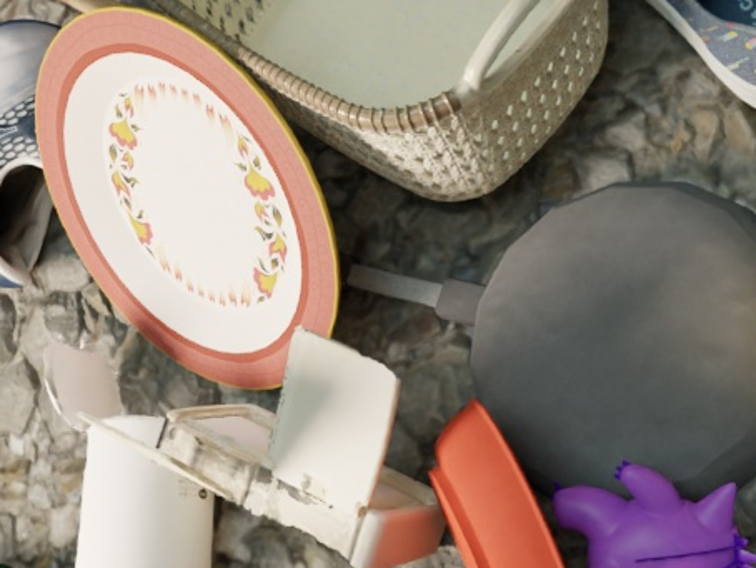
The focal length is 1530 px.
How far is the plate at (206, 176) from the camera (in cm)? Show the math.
Edges: (56, 33), (283, 374)
Real span ≈ 22.7 cm
Span in the image = √((283 - 56)² + (374 - 33)²) = 410 px
Distance from the camera = focal length · real span / span in the image = 1530 · 22.7 / 410 = 84.7 cm
